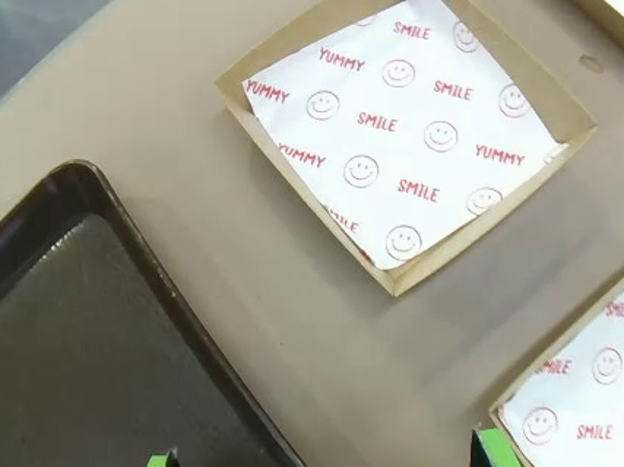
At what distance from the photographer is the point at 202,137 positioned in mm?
289

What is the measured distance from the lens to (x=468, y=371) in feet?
0.776

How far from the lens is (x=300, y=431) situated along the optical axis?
242 millimetres

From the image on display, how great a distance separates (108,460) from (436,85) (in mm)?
266

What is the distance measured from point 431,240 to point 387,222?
0.023m

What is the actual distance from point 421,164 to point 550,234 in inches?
2.92

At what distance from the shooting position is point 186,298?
0.877 feet

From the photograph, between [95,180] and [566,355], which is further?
[95,180]

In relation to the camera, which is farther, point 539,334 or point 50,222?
point 50,222

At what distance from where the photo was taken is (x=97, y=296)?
272 millimetres

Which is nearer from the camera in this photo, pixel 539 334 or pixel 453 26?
pixel 539 334

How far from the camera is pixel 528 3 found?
28.1 cm

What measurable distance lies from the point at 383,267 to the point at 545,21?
17.9cm

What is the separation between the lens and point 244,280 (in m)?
0.264

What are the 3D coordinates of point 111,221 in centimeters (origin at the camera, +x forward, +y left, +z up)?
(27.8, 11.0, 0.8)

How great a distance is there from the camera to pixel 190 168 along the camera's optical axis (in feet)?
0.936

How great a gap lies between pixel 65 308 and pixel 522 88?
27.8 cm

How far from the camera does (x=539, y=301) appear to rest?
0.239 metres

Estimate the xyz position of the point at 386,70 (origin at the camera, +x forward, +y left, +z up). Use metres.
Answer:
(0.280, -0.040, 0.090)

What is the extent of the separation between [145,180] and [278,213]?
8.1 centimetres

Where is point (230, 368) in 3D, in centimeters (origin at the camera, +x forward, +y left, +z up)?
(23.4, 3.8, -6.1)
